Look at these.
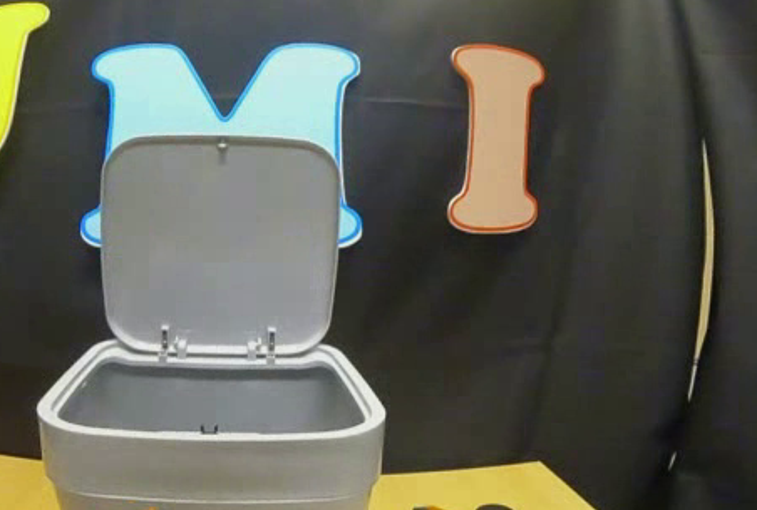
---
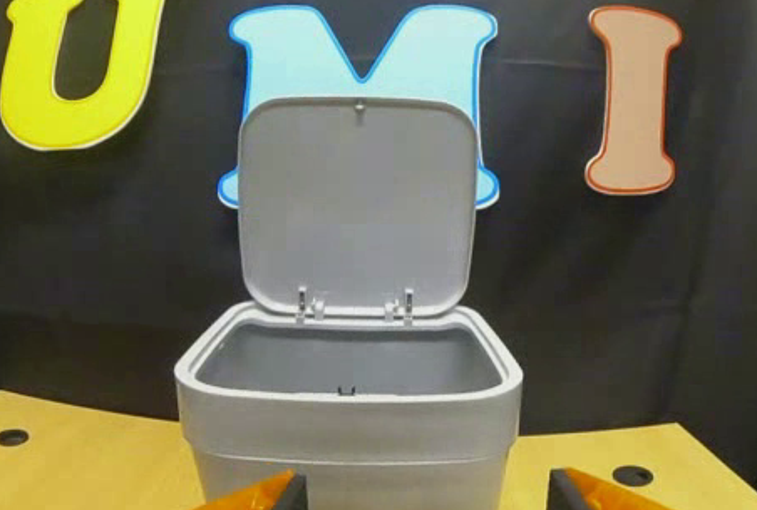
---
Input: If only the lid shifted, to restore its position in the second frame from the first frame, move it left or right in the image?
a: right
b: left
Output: a
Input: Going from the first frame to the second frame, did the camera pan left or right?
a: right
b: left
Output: b
